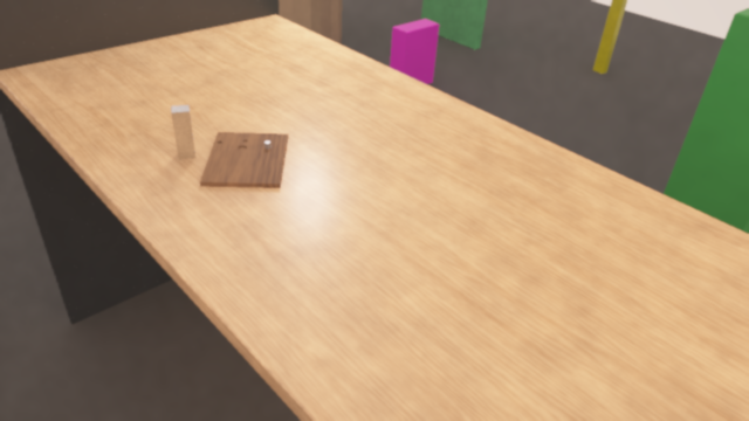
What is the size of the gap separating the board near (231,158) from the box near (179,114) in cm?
2.7 cm.

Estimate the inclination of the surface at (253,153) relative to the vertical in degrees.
90 deg.

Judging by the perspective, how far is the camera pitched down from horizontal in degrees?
35 deg.

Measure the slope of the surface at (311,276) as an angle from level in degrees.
0 deg.

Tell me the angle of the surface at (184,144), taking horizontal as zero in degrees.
90 deg.

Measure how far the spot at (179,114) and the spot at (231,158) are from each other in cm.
12.0 cm.

